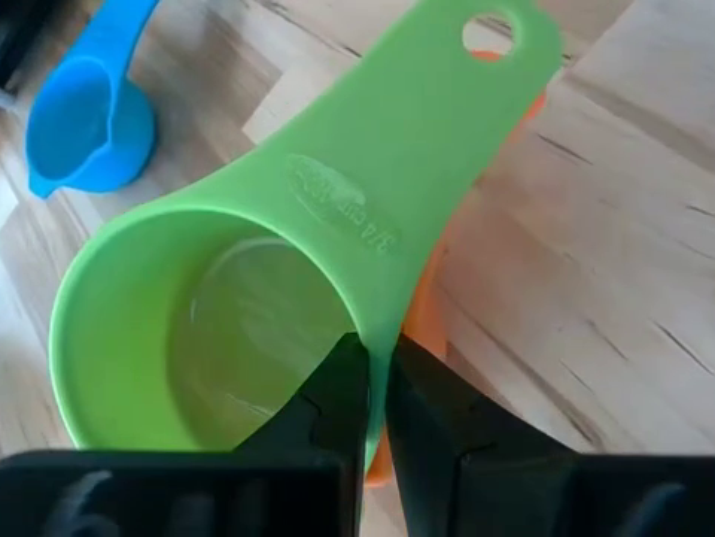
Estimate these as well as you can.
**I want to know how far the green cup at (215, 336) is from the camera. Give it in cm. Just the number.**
13.4

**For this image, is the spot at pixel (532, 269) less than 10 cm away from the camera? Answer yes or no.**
no

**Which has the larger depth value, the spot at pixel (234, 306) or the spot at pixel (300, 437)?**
spot at pixel (234, 306)

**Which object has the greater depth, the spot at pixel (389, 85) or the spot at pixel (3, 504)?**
spot at pixel (389, 85)

